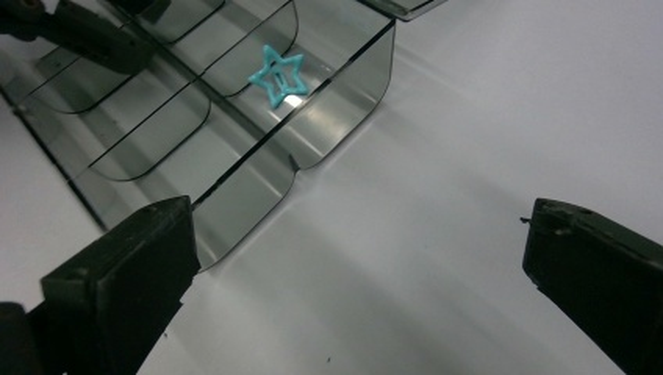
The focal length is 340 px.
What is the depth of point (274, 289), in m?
0.136
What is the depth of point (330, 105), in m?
0.127
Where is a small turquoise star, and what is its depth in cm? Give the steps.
Position in the image: (274, 63)
Opposite edges: (265, 45), (287, 94)
Span in the image = sqrt((287 - 265)^2 + (94 - 45)^2) = 54 px
True span ≈ 2.5 cm
Distance from the camera = focal length * true span / span in the image = 340 * 2.5 / 54 = 15.7 cm
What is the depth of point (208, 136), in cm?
16.7
